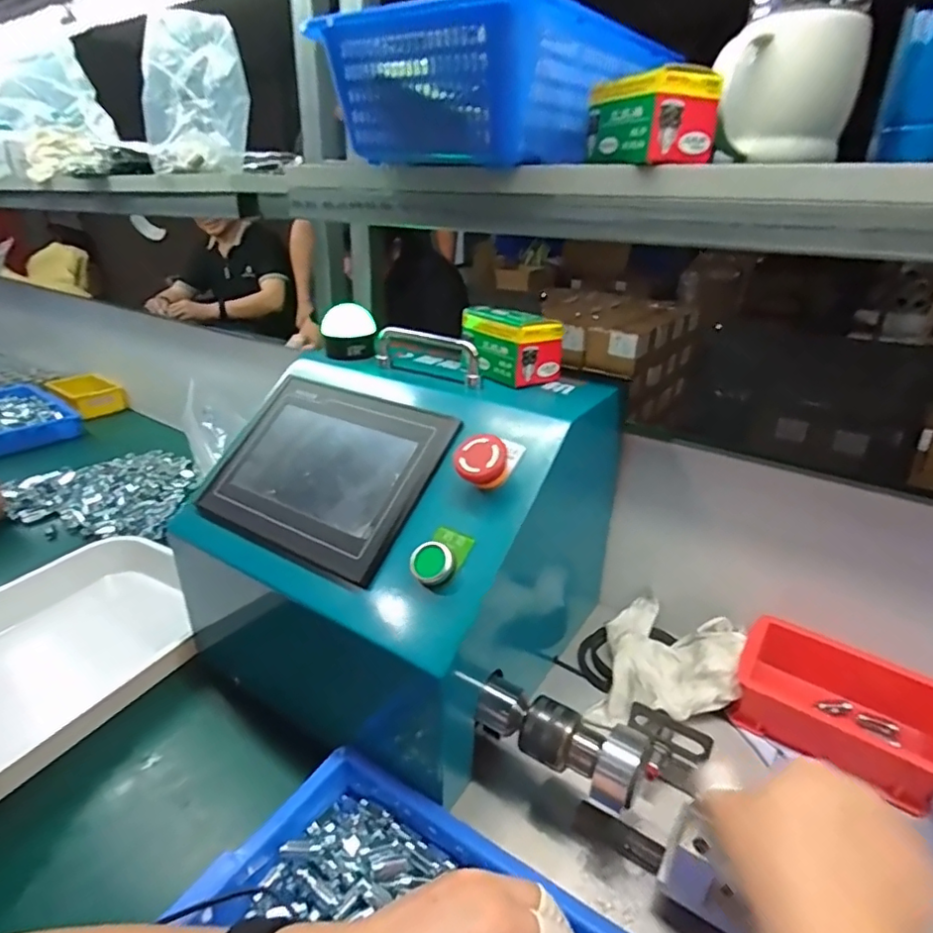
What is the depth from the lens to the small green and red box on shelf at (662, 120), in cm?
39.4
